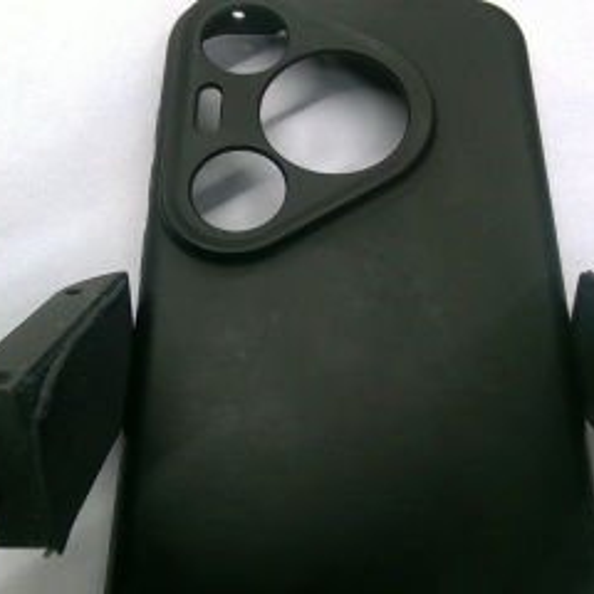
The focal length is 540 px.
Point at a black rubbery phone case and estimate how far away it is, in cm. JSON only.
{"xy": [355, 459], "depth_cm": 8.1}
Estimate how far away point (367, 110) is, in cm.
11.0
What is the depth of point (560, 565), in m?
0.076
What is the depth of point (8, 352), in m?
0.066
